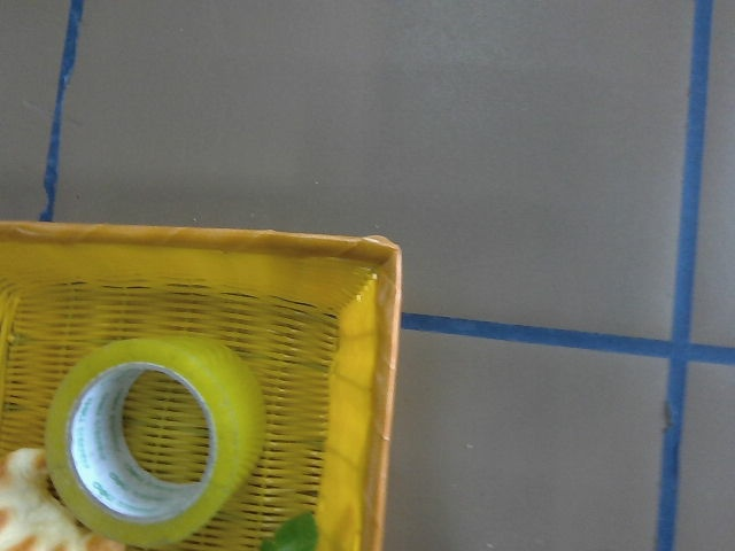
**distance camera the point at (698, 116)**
About 12.4 in

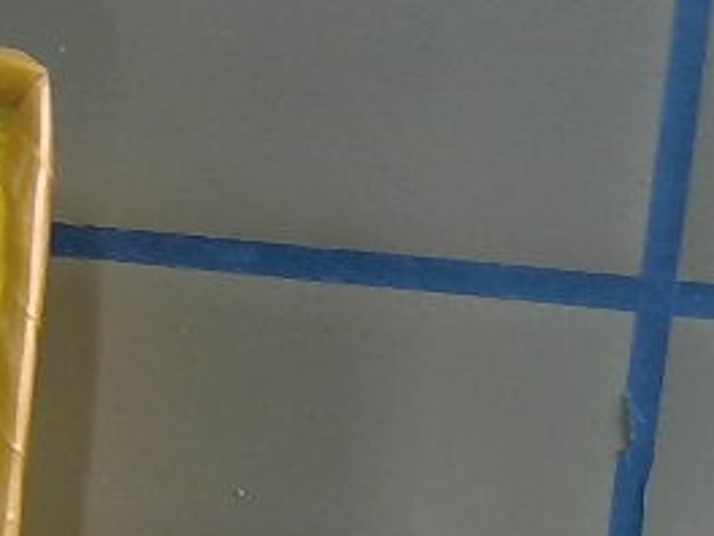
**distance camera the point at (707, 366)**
About 14.1 in

